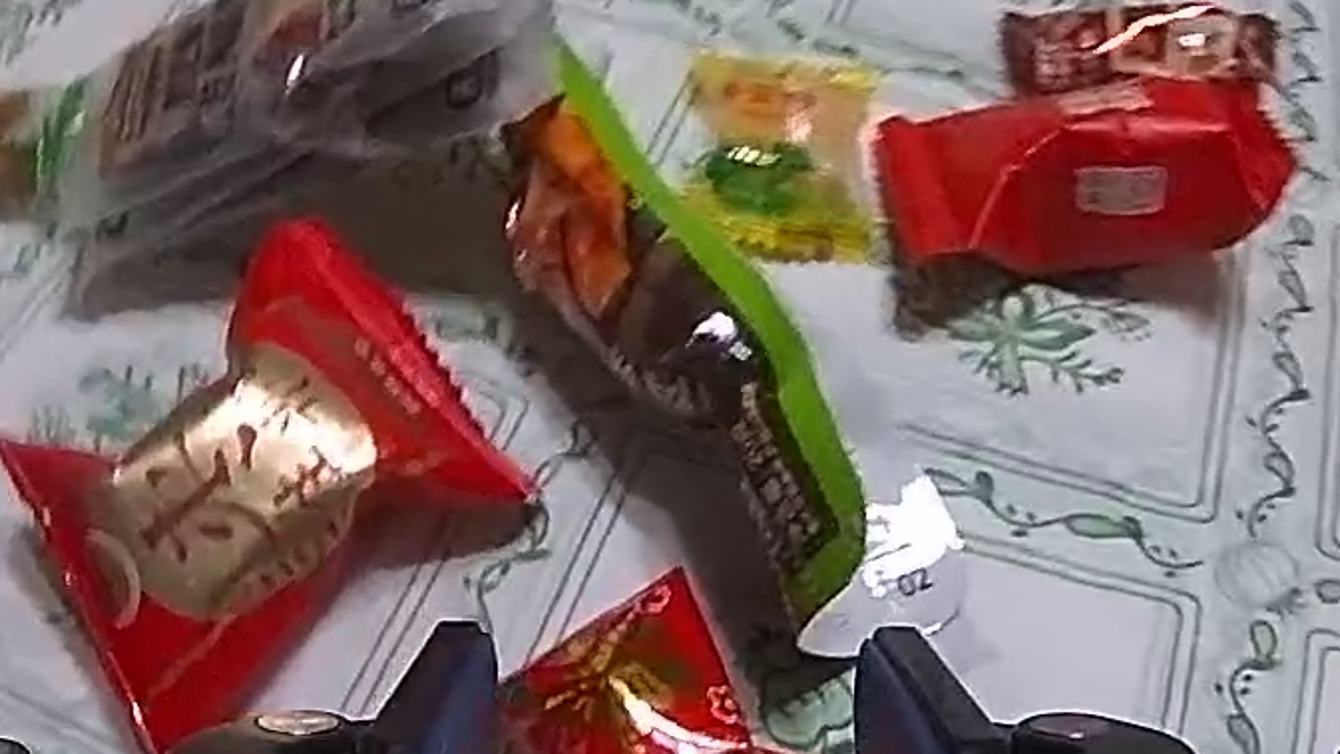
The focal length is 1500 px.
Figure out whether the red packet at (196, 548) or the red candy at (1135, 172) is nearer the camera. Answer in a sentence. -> From the camera's viewpoint, the closer of the red candy at (1135, 172) and the red packet at (196, 548) is the red packet.
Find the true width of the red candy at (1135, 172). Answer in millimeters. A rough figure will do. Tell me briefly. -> The red candy at (1135, 172) is roughly 28 mm across.
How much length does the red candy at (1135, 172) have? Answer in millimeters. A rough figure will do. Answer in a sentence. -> At full length, the red candy at (1135, 172) measures close to 65 mm.
